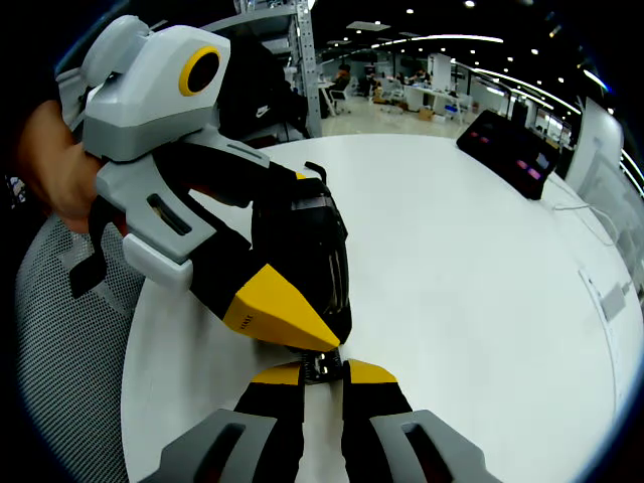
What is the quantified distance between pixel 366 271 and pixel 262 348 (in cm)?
10.5

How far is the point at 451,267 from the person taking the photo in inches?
6.53

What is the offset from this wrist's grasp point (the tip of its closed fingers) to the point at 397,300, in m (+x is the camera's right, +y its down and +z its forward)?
(0.053, -0.027, 0.029)

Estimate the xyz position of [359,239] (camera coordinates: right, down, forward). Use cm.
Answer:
(3.4, -1.5, 20.2)

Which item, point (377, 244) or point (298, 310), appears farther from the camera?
point (377, 244)

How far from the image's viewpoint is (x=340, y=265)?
0.095m

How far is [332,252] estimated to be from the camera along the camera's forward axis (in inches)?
3.61

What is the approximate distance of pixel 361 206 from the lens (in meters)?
0.237

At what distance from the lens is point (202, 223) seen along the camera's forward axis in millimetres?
79

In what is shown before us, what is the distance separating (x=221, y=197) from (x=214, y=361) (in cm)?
12.5

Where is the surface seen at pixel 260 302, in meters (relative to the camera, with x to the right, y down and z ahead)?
(-0.024, 0.018, 0.077)

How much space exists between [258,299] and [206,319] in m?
0.118

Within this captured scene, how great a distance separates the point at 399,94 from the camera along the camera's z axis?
129.03 inches

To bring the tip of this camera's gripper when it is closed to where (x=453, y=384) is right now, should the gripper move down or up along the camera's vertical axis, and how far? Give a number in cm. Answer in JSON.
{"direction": "down", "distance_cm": 2.5}

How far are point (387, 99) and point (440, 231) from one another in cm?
477.5

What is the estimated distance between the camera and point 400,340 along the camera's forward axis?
134 millimetres

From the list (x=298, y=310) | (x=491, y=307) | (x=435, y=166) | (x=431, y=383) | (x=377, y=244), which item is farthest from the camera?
(x=435, y=166)

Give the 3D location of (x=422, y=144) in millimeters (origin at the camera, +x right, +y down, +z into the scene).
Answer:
(203, -230, 365)

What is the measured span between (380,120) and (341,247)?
11.707 ft

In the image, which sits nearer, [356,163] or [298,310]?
[298,310]

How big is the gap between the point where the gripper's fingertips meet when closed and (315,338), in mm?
47

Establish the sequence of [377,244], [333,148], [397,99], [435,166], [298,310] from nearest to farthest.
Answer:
[298,310]
[377,244]
[435,166]
[333,148]
[397,99]

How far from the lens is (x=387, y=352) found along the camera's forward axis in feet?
0.425

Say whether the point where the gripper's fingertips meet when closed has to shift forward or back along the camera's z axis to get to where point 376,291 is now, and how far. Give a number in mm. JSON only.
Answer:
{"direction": "forward", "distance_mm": 38}

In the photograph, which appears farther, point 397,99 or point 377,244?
point 397,99

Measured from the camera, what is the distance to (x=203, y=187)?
0.129 meters

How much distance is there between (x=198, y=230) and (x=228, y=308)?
0.111ft
